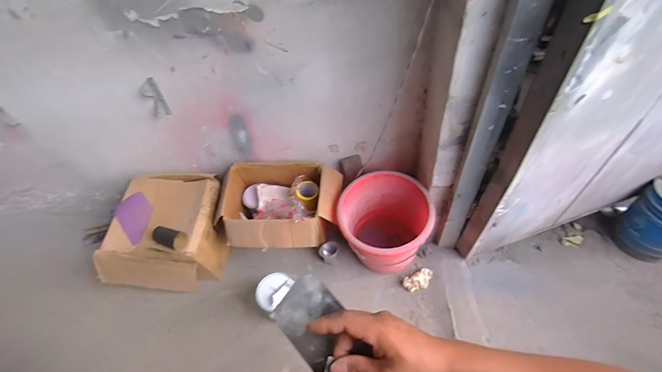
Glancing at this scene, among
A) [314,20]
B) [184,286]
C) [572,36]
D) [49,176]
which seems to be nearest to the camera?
[572,36]

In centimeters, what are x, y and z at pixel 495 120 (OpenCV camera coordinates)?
(48.4, -19.2, 95.2)

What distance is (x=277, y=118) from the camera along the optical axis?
4.340ft

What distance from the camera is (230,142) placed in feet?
4.73

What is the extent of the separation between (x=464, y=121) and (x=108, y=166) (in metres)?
1.56

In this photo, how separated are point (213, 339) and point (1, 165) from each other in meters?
1.36

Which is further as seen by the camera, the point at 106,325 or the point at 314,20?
the point at 106,325

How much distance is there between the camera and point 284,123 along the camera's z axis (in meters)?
1.34

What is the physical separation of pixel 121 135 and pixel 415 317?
1.48 m

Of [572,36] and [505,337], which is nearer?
[572,36]

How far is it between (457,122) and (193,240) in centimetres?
108.1

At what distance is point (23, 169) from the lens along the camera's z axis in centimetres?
161.3

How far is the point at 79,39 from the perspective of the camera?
43.39 inches

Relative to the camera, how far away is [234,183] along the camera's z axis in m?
1.47

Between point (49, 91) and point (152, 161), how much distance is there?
0.44 metres

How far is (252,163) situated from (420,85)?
2.571ft

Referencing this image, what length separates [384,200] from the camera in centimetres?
159.7

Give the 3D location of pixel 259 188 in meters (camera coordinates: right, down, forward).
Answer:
(-0.329, 0.014, 1.499)

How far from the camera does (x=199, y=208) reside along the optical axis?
1389 millimetres

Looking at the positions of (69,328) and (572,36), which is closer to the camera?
(572,36)

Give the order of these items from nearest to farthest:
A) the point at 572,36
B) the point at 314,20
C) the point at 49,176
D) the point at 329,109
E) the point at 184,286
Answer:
the point at 572,36, the point at 314,20, the point at 329,109, the point at 184,286, the point at 49,176

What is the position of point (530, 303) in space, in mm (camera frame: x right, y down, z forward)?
(924, 543, 1500)

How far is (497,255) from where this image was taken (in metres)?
1.62
